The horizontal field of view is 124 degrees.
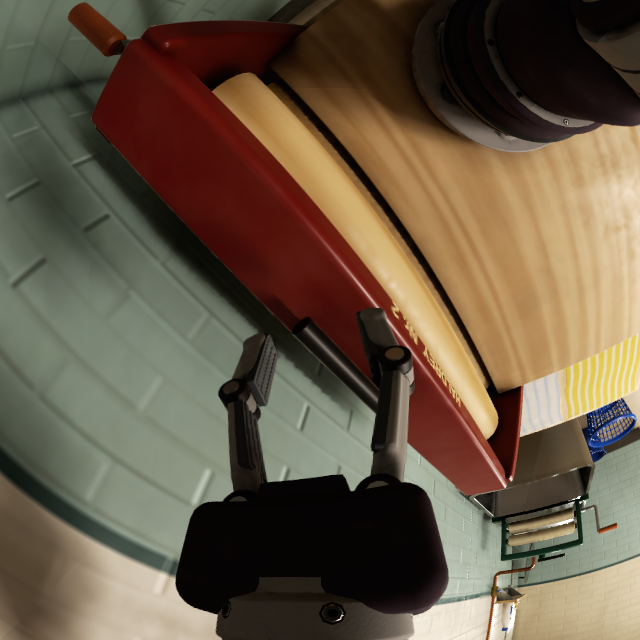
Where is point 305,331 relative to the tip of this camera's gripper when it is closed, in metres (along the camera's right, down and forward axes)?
(-0.007, -0.007, 0.055)

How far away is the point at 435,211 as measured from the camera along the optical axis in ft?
1.02

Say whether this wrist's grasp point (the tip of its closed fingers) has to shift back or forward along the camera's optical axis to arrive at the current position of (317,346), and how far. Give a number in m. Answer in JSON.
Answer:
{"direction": "forward", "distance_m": 0.060}

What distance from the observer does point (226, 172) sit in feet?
0.52

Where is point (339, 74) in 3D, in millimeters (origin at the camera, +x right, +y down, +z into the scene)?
(20, -257, 234)

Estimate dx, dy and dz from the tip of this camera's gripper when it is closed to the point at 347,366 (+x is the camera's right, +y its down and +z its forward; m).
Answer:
(0.021, 0.018, 0.071)

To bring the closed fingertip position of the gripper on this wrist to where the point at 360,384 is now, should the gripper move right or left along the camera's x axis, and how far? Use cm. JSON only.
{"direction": "right", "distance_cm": 3.1}

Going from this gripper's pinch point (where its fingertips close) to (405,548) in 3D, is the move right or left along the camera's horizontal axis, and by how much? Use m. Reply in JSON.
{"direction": "right", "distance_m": 0.016}

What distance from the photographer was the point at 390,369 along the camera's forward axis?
0.316ft

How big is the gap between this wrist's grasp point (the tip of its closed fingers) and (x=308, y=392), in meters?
0.44

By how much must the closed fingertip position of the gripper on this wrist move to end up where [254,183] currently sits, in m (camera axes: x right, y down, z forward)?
(-0.037, -0.096, 0.032)

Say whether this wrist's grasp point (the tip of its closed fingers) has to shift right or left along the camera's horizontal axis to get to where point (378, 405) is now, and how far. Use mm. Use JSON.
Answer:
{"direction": "right", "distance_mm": 19}

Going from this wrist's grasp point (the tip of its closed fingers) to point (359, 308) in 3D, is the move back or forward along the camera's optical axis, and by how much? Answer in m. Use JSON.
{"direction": "forward", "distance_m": 0.074}

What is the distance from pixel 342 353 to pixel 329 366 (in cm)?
1.3

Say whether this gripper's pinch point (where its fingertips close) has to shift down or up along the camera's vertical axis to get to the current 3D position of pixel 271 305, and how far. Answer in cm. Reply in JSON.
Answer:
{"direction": "up", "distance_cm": 2.5}

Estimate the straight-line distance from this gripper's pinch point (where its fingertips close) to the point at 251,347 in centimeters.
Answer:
2.9

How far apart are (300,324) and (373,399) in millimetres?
81

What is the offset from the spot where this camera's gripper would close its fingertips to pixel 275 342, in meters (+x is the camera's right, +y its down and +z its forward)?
(-0.080, 0.027, 0.409)

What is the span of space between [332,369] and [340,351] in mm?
14

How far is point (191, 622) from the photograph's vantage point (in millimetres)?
205
